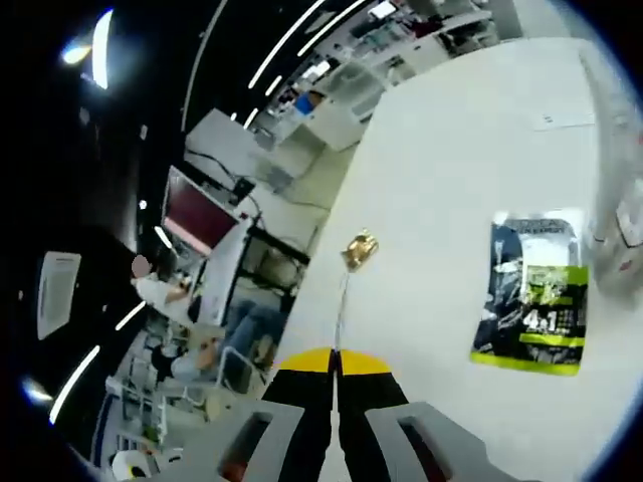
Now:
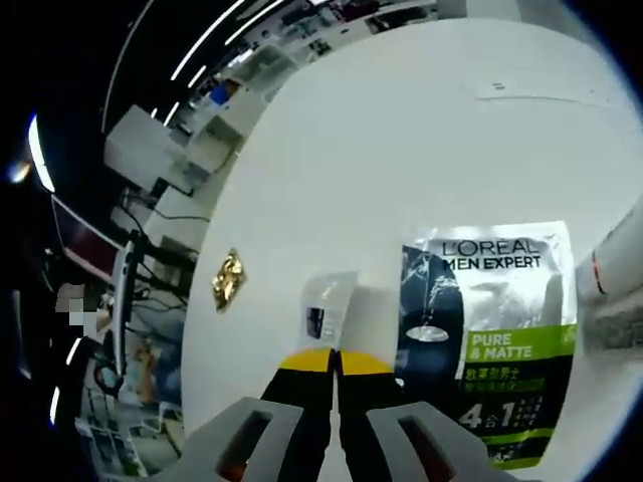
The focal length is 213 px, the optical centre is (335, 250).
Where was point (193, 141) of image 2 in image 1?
[278, 146]
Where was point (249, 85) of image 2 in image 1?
[334, 97]
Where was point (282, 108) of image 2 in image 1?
[387, 125]
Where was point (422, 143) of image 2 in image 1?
[499, 162]
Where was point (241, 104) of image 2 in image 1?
[326, 115]
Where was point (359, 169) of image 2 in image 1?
[461, 178]
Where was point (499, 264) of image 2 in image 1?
[541, 231]
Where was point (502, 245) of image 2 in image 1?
[543, 222]
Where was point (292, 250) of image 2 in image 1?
[419, 227]
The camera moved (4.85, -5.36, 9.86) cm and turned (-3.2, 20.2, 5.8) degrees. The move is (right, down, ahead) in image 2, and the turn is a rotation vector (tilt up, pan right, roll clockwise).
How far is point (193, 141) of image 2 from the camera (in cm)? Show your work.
Match in image 1: (278, 146)
Lens distortion: too large to triangulate
Depth by eye ≈ 224.8 cm
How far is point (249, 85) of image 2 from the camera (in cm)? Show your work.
Match in image 1: (334, 97)
Lens distortion: too large to triangulate
Depth by eye ≈ 118.9 cm
